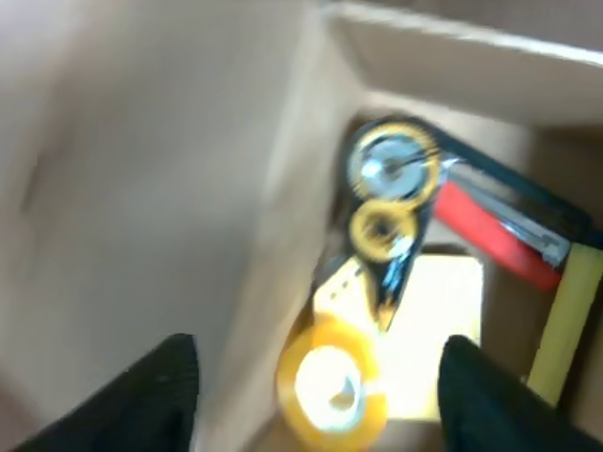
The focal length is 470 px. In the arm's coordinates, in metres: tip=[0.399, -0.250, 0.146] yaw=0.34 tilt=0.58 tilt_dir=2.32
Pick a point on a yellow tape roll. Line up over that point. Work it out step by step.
Yellow tape roll: pixel (329, 381)
Going straight down, the gripper lands at: (380, 285)
Offset right in the image ~ -0.024 m
Offset up in the image ~ -0.046 m
Image right, in the arm's axes = (cos(yaw), sin(yaw)) = (cos(0.34), sin(0.34)) = (0.943, 0.333)
Image up, in the arm's axes = (-sin(yaw), cos(yaw)) = (-0.333, 0.943)
Move = offset right * image right + offset up * image up = -0.024 * (0.943, 0.333) + (-0.046) * (-0.333, 0.943) = (-0.007, -0.051) m
New position = tip + move = (0.399, -0.250) + (-0.007, -0.051) = (0.392, -0.301) m
Length of the move = sqrt((-0.007)**2 + (-0.051)**2) = 0.051 m
Lined up already (within 0.02 m)? 0.051 >= 0.02, so no
